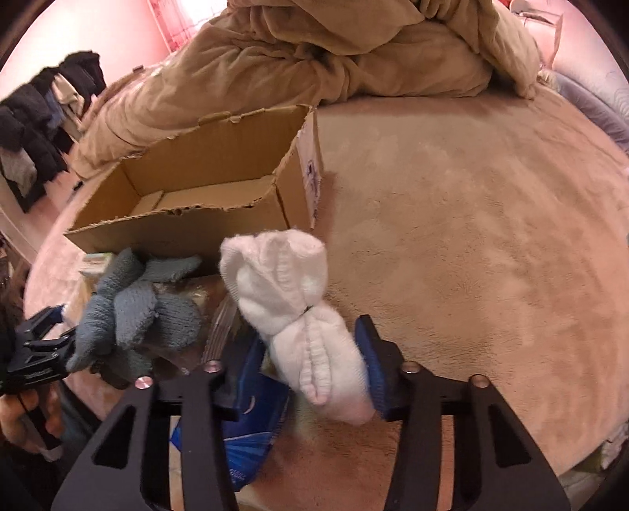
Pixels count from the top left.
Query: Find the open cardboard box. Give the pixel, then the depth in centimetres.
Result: (205, 197), 22.8 cm
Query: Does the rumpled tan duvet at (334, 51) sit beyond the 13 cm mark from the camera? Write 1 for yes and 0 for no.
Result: 1
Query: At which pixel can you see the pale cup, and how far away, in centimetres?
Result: I can't see the pale cup here.
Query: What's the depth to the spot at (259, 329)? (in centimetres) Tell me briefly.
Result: In this image, the depth of the spot at (259, 329) is roughly 9.0 cm.
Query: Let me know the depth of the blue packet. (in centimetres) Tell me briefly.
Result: From the viewpoint of this photo, the blue packet is 9.7 cm away.
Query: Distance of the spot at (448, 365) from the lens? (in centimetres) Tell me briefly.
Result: Looking through the camera, the spot at (448, 365) is about 10.3 cm away.
